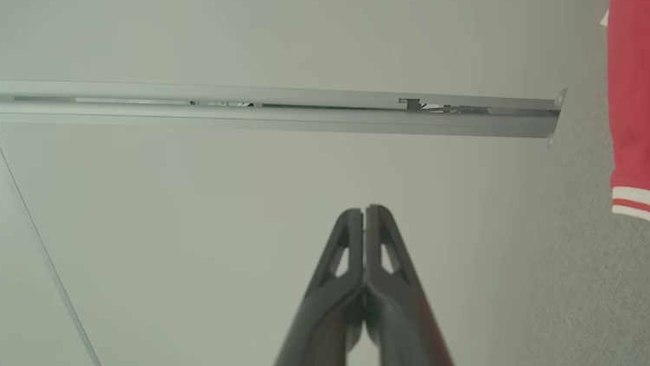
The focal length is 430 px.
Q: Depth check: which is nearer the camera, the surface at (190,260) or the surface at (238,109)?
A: The surface at (238,109), it seems.
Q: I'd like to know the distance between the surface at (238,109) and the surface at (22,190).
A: Roughly 53.6 centimeters.
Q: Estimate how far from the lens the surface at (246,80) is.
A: I'd estimate 72.8 centimeters.
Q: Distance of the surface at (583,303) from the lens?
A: I'd estimate 29.7 centimeters.
